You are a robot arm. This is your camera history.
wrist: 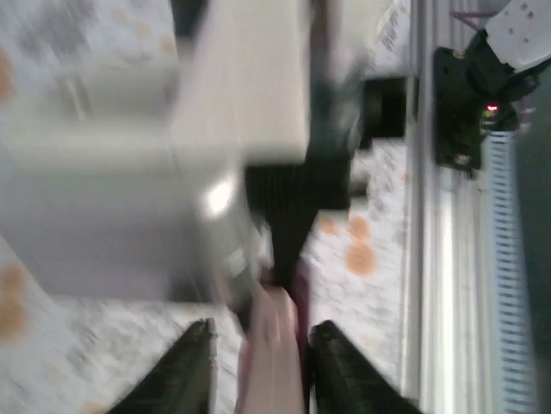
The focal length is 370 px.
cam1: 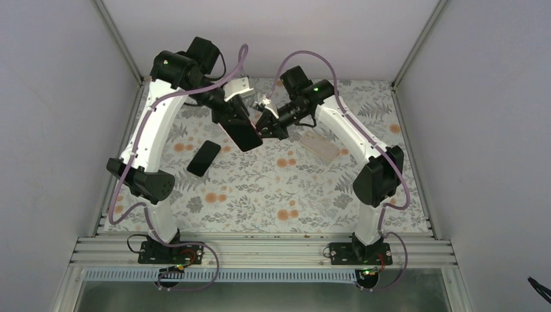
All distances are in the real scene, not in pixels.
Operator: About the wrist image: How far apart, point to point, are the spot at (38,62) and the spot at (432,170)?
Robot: approx. 0.543m
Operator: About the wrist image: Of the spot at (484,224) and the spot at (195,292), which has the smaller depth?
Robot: the spot at (195,292)
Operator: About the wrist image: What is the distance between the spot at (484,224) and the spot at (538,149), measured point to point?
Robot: approx. 0.163m
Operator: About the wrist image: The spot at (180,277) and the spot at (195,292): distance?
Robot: approx. 0.004m
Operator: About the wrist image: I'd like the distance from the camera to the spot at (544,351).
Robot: approx. 0.467m
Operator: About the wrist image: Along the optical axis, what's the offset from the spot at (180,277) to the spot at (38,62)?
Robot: approx. 0.400m
